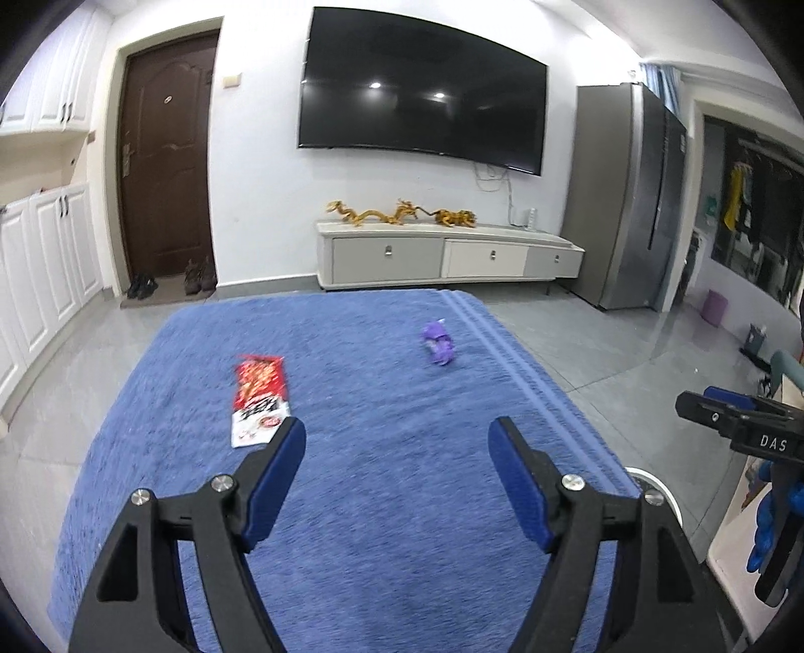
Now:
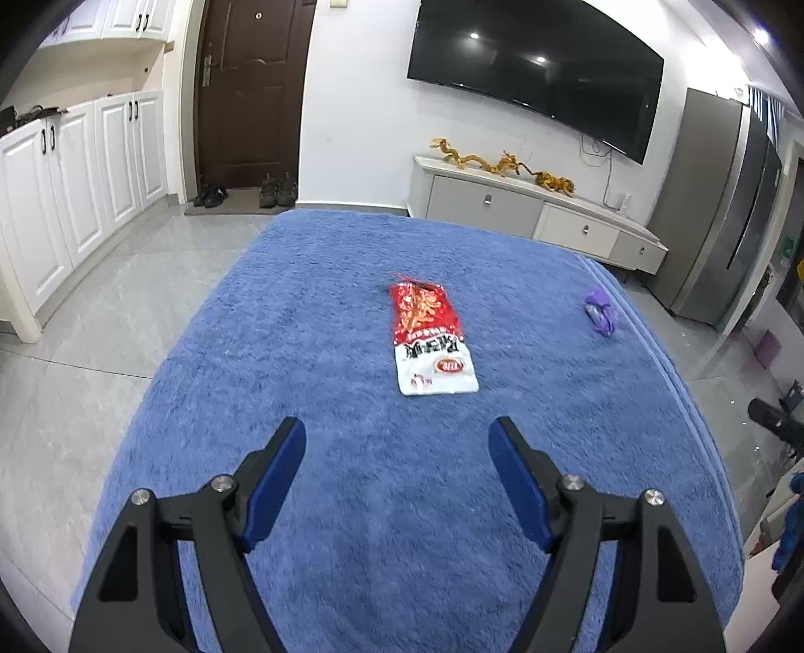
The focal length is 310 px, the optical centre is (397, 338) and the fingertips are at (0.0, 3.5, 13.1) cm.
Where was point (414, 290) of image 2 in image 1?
[255, 365]
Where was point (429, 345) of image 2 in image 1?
[256, 408]
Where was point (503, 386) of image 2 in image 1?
[314, 432]
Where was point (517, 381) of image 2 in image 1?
[329, 426]
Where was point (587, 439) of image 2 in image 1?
[396, 467]
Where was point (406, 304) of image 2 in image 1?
[245, 379]
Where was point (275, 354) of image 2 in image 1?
[158, 429]
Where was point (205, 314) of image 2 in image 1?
[117, 405]
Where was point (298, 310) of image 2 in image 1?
[175, 395]
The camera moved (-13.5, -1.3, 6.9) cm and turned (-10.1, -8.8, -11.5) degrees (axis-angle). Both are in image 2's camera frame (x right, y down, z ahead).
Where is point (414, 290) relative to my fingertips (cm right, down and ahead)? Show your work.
Match in image 1: (255, 365)
Lens distortion: too large to triangulate
Depth by eye ~ 31.2 cm
Right of the camera = (x - centre x) * depth / focal length = (414 - 397) * 31.2 / 310 = 1.7 cm
Down from the camera = (y - centre y) * depth / focal length = (290 - 338) * 31.2 / 310 = -4.8 cm
From the fingertips = (right, down, depth) - fingertips = (1.7, -4.8, 31.2) - (0.0, 3.5, 13.1) = (1.7, -8.3, 18.1) cm
Would closing now pinch that exact spot? no
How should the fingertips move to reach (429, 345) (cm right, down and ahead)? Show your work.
Match in image 1: (256, 408)
Lens distortion: too large to triangulate
Depth by eye ~ 25.9 cm
Right of the camera = (x - centre x) * depth / focal length = (429 - 397) * 25.9 / 310 = 2.7 cm
Down from the camera = (y - centre y) * depth / focal length = (345 - 338) * 25.9 / 310 = 0.6 cm
From the fingertips = (right, down, depth) - fingertips = (2.7, 0.6, 25.9) - (0.0, 3.5, 13.1) = (2.7, -2.9, 12.8) cm
Would closing now pinch that exact spot? no
